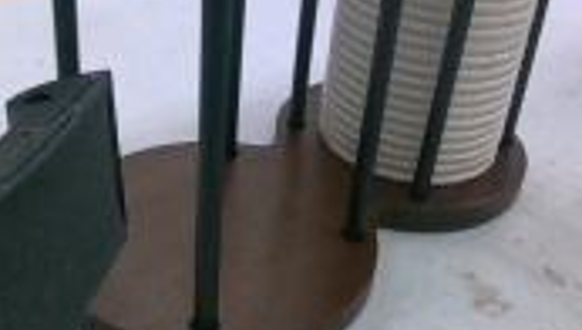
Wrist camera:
Check whether the distance from the camera to point column 237, row 159 is below 10 centimeters. Nope.
Let me know the depth of point column 334, row 328. 22.2 centimeters.
Camera distance of point column 102, row 223? 10.0 centimeters.
